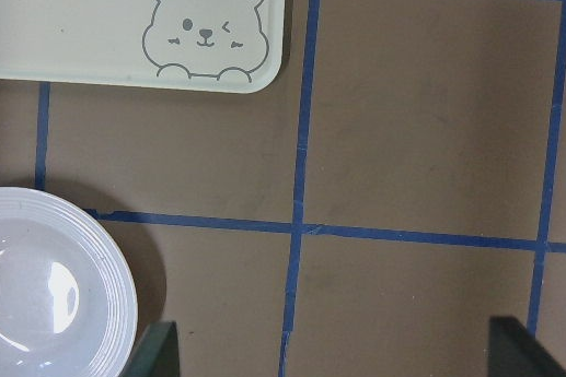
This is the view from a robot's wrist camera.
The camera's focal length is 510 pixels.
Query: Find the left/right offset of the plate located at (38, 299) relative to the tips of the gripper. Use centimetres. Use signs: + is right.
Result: -25.4
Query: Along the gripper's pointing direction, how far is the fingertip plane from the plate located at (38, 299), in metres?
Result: 0.310
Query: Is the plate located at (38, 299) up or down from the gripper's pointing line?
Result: down
